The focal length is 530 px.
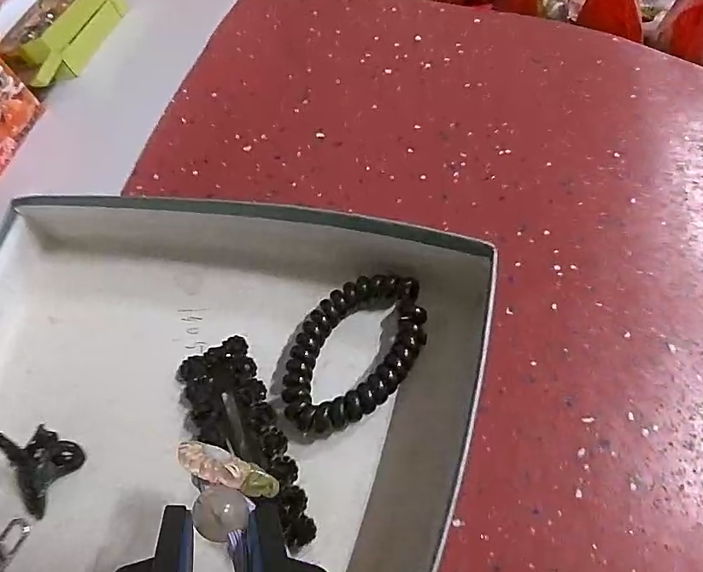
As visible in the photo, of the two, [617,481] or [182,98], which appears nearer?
[617,481]

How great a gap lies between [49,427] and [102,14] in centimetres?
157.4

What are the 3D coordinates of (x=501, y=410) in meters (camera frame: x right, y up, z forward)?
(0.055, -0.041, 0.178)

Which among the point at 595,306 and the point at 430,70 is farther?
the point at 430,70

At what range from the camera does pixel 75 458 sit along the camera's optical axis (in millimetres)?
169

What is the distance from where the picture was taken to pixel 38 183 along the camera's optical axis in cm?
108.9

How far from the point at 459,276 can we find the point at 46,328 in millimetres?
178

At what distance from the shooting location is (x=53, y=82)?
4.272 ft

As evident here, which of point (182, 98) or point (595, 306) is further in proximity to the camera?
point (182, 98)

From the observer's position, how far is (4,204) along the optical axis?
3.538 feet

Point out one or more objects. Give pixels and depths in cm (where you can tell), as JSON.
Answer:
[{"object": "clear bead", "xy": [218, 514]}, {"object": "red table", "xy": [658, 321], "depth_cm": 18.8}]

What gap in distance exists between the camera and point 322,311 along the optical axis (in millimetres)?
189

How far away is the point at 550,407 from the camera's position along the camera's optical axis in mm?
177

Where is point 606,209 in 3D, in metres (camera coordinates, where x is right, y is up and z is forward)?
(0.115, 0.038, 0.214)

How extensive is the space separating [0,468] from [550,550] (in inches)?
8.74

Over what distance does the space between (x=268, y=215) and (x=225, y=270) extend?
0.036m

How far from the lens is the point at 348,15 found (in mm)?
299

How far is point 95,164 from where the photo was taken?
3.545ft
